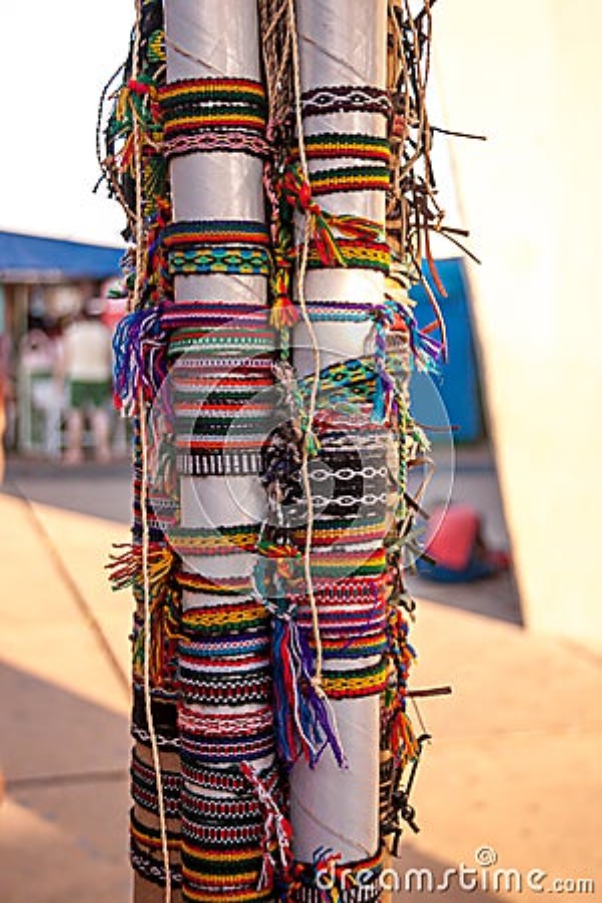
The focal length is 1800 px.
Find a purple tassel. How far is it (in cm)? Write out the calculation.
Pixel: (293, 681)
Endpoints: (263, 558), (314, 765)
Span in pixels = √((314 − 263)² + (765 − 558)²) = 213 px
Actual span ≈ 11.8 cm
Depth = focal length × actual span ÷ span in pixels = 1800 × 11.8 ÷ 213 = 99.7 cm
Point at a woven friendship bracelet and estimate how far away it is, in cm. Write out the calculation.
Pixel: (213, 235)
Endpoints: (161, 241), (265, 229)
Span in pixels = √((265 − 161)² + (241 − 229)²) = 105 px
Actual span ≈ 5.7 cm
Depth = focal length × actual span ÷ span in pixels = 1800 × 5.7 ÷ 105 = 97.7 cm
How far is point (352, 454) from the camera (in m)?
0.991
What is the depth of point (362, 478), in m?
0.996
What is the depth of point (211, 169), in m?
0.973
